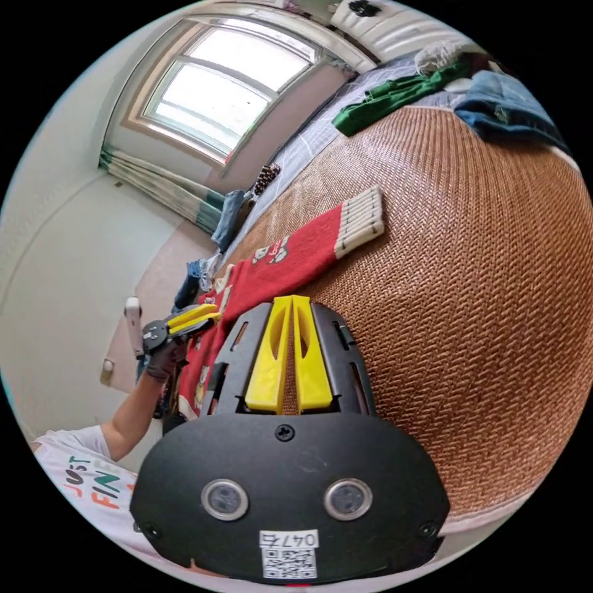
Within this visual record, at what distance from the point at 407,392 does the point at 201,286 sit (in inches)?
43.47

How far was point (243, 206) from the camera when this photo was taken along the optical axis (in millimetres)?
996

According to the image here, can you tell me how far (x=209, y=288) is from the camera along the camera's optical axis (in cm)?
96.1

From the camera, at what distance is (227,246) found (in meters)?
1.009

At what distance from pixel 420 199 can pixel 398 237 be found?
64mm

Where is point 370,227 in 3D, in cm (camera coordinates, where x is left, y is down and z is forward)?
(-9.0, -9.1, 19.0)

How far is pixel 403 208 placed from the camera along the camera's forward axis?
0.177 meters

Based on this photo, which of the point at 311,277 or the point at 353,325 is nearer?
the point at 353,325

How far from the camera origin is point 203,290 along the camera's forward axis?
969 mm

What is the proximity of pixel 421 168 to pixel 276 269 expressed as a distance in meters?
0.298

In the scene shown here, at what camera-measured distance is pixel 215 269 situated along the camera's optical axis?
979 mm

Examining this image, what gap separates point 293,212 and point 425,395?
46.5 cm

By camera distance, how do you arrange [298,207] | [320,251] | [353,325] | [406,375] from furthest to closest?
[298,207] → [320,251] → [353,325] → [406,375]

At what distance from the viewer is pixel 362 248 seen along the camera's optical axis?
207 millimetres

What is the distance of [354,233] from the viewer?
20.6 cm

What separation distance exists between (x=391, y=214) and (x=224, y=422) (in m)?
0.253

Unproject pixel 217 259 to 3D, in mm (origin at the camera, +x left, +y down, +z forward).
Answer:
(490, -261, 992)

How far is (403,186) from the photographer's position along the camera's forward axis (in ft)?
0.603

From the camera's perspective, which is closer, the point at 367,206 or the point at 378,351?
the point at 378,351

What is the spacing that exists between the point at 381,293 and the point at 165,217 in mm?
2766

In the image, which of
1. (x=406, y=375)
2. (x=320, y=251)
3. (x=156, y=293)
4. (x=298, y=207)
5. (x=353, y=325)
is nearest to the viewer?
(x=406, y=375)

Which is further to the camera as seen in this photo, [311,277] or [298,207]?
[298,207]

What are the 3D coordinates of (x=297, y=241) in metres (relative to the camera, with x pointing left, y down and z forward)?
(0.000, -0.109, 0.304)
